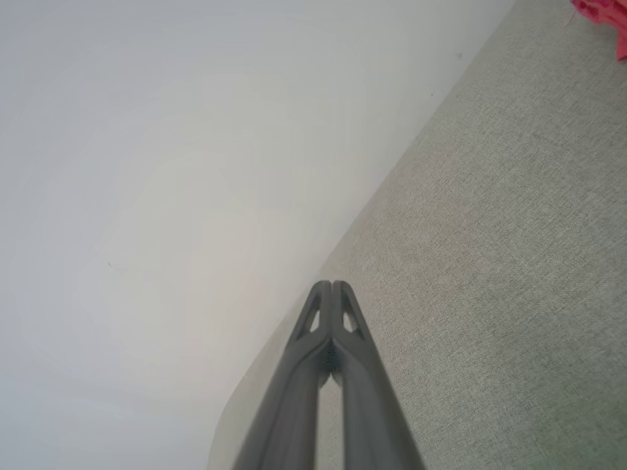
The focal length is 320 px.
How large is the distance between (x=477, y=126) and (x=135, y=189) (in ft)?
1.704

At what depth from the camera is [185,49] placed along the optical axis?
46.9 centimetres

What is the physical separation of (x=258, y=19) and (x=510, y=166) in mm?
418

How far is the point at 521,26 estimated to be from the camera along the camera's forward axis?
274 millimetres

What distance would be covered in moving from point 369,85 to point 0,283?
0.753 metres

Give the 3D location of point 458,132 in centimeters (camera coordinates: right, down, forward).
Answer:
(13.1, -9.3, 28.5)

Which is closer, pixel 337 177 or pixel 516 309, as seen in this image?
pixel 516 309

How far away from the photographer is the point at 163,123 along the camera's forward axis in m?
0.512

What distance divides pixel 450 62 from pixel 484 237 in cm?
40.6

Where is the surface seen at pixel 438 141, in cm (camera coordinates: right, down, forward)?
(12.3, -9.2, 31.2)

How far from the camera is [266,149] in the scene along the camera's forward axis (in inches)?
21.74

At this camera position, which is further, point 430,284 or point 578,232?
point 430,284

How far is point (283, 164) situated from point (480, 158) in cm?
37.9

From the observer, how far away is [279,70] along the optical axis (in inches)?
19.49

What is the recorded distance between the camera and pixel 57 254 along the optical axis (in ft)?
1.925

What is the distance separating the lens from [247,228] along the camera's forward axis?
2.005 feet

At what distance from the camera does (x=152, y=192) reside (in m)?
0.554

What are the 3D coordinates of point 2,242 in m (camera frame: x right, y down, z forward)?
(-0.534, 0.013, 0.560)

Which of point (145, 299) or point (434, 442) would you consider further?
point (145, 299)

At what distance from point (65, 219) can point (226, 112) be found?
12.85 inches

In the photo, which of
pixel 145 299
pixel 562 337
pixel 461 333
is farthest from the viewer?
pixel 145 299

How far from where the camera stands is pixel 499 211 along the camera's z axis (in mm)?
201

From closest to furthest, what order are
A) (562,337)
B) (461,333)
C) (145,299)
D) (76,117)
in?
(562,337) < (461,333) < (76,117) < (145,299)
